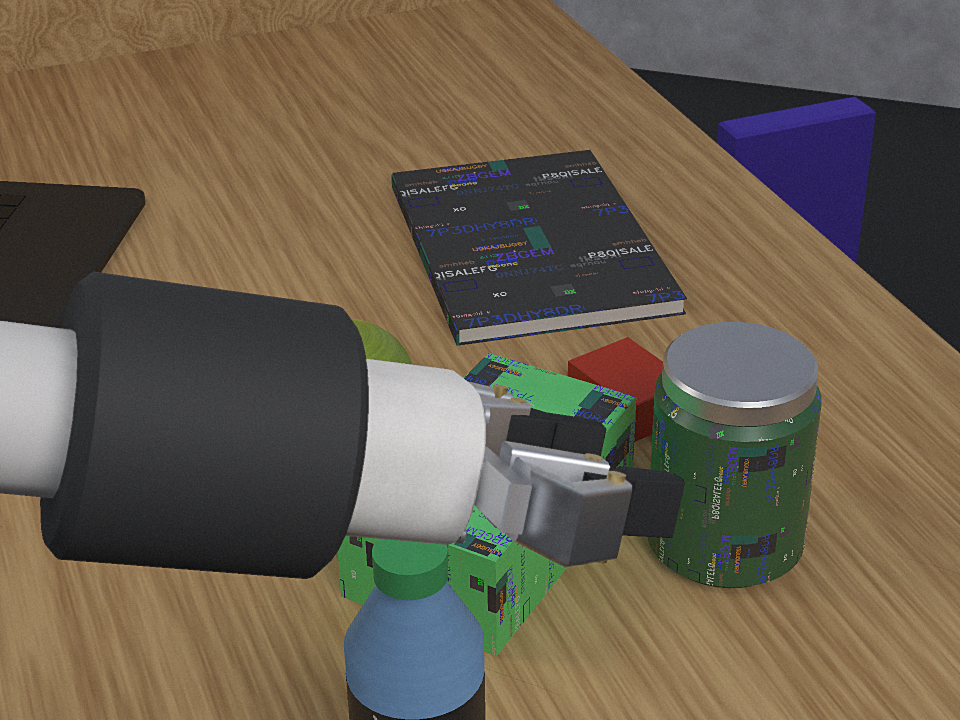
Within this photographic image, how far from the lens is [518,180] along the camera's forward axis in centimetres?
125.1

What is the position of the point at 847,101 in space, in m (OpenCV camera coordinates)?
(0.447, -0.315, 2.043)

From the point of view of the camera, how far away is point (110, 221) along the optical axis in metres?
1.207

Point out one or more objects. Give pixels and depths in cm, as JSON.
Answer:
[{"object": "jar", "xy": [736, 451], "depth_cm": 82.8}]

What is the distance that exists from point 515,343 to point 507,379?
5.88 inches

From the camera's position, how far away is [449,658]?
0.672m

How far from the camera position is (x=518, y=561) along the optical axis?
83.5 cm

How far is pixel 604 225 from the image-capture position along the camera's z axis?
3.908ft

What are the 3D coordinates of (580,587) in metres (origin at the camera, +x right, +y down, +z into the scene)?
(0.053, 0.120, 0.887)

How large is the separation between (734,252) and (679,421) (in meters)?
0.368

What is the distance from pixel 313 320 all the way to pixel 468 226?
2.587 ft

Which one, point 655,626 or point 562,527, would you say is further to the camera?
point 655,626

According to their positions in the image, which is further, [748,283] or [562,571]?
[748,283]

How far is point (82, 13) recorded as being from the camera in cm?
145.9

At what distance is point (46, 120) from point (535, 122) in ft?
1.318

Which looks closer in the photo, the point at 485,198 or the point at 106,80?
the point at 485,198

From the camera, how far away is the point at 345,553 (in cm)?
86.3

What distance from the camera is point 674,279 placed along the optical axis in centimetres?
112.7
